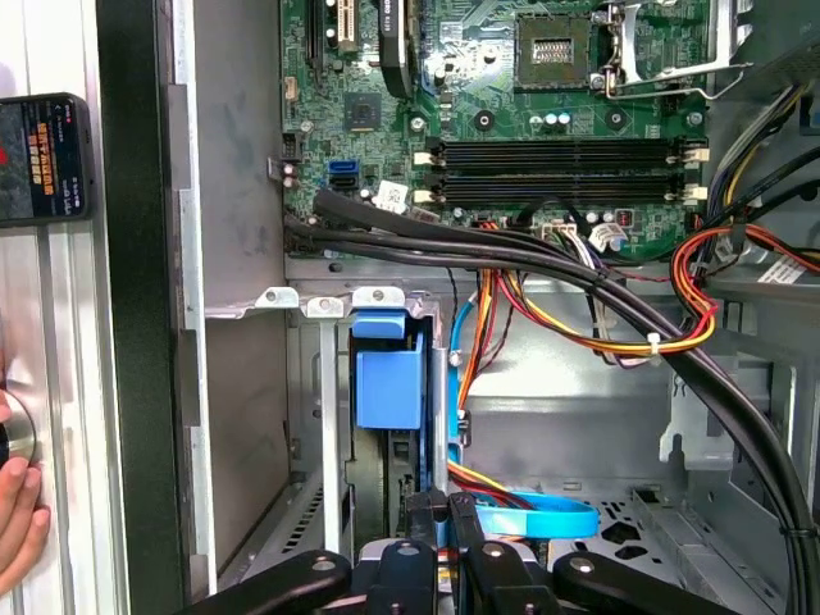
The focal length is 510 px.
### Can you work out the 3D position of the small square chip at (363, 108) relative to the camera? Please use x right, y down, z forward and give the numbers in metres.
(-0.028, -0.121, 0.298)

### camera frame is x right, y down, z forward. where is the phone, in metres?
(-0.233, -0.095, 0.322)

